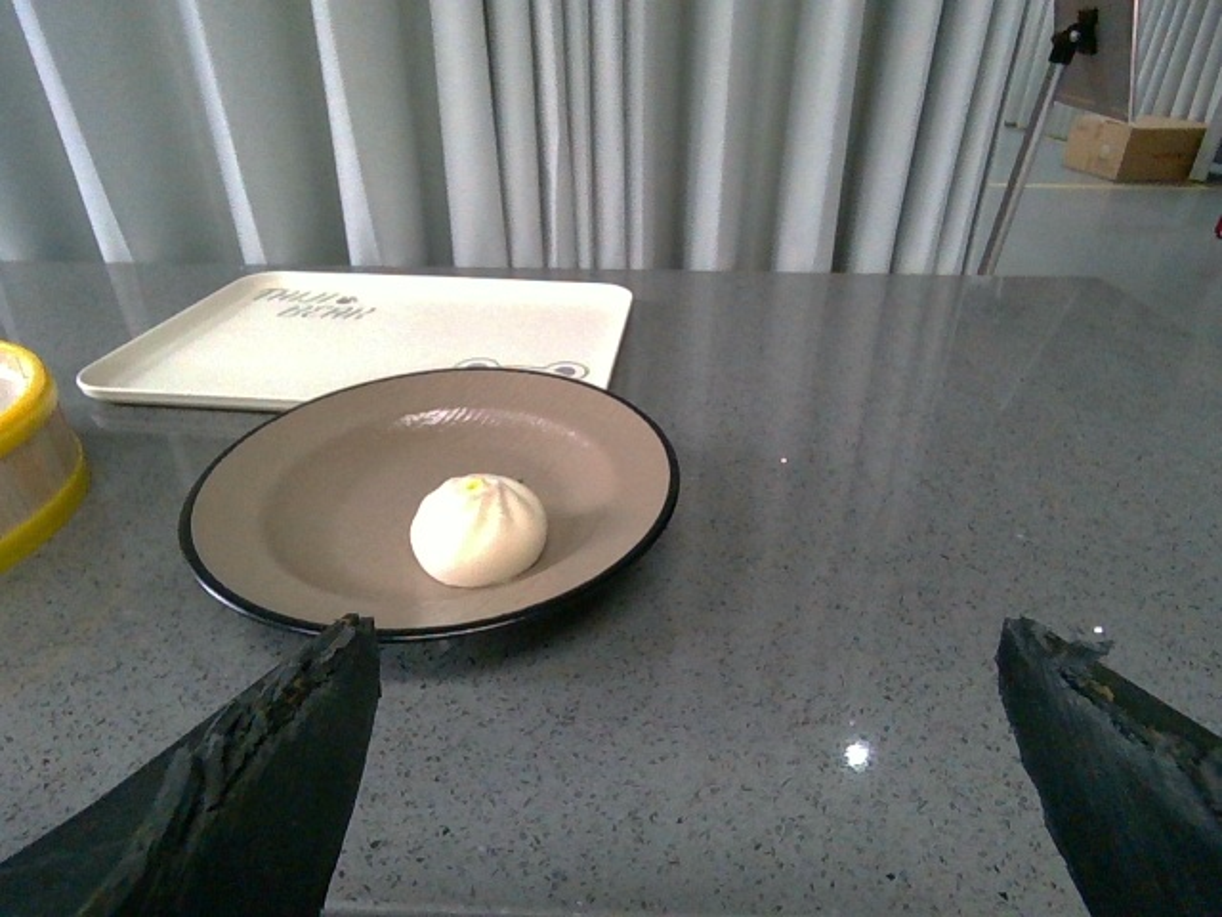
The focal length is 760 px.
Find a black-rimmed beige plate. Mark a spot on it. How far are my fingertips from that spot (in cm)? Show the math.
Where the fingertips would meet: pixel (671, 639), depth ≈ 10.0 cm
Black-rimmed beige plate: pixel (294, 524), depth ≈ 35.8 cm
Ahead = object depth − fingertip depth = 35.8 − 10.0 = 25.8 cm
Right of the fingertips ≈ -15.8 cm
Down from the fingertips ≈ 0.4 cm
Straight-line distance = √(ahead² + right² + down²) = √(25.8² + (-15.8)² + 0.4²) = 30.3 cm
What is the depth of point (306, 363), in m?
0.576
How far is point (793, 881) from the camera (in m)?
0.235
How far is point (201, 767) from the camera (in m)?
0.069
